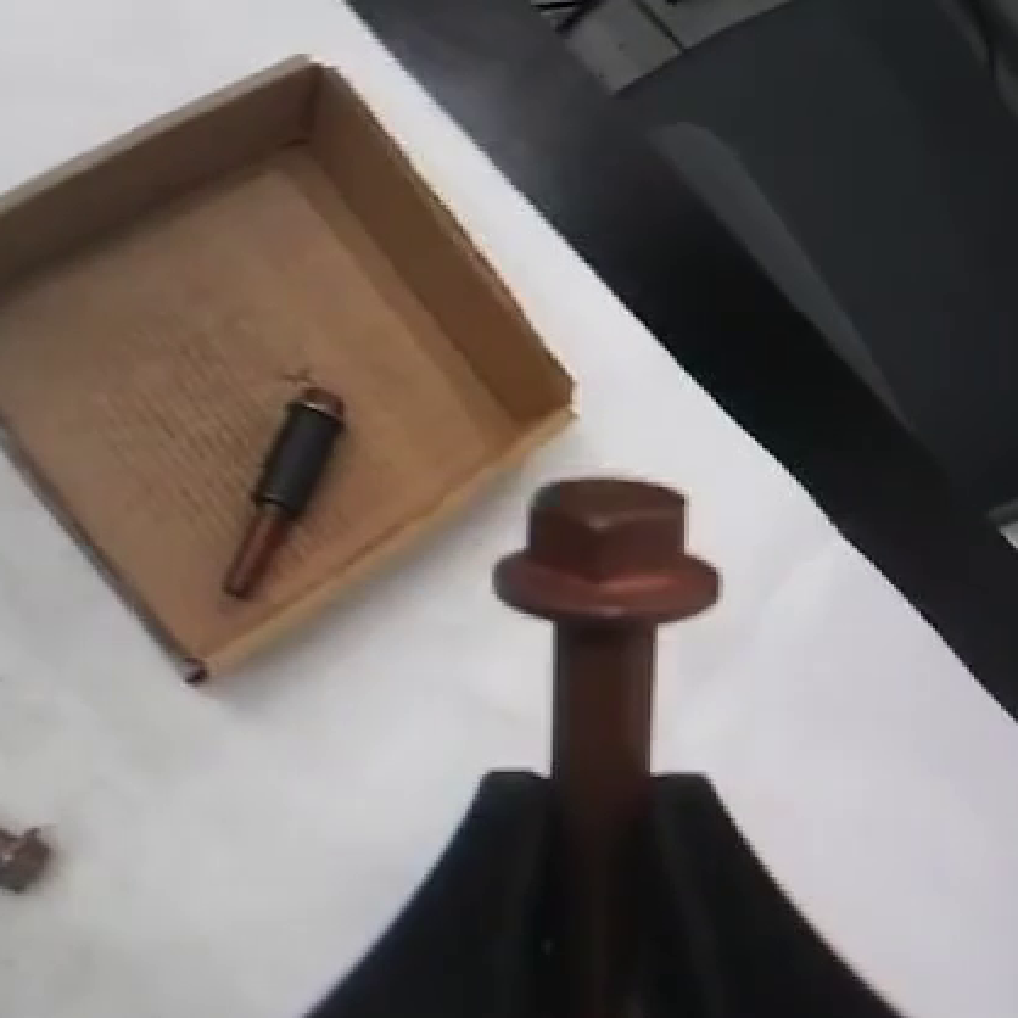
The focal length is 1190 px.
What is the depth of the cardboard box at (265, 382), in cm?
36.2
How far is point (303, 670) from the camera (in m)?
0.395
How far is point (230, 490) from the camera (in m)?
0.398
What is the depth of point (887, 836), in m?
0.463
